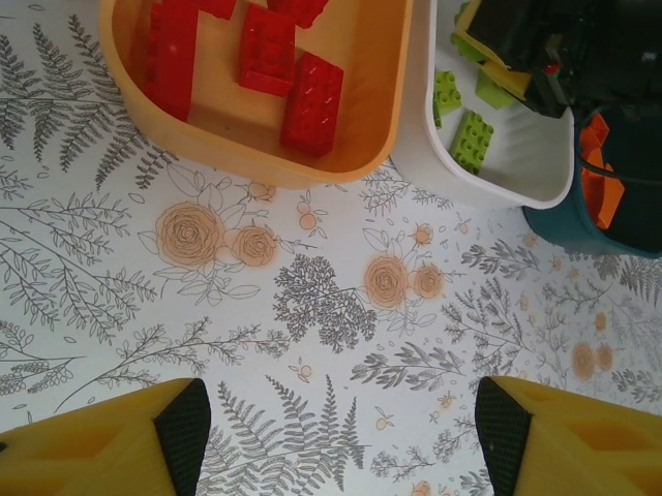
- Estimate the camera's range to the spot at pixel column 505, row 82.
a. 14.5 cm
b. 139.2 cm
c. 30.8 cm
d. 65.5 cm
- c
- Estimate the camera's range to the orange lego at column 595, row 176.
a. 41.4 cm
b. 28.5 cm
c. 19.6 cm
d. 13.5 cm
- a
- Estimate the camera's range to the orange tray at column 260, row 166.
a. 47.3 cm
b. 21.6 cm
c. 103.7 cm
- b
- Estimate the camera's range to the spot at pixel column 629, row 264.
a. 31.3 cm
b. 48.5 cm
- b
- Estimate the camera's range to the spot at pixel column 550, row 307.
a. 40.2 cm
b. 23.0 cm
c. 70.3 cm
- a
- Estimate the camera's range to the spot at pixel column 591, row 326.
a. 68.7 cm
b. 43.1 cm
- b
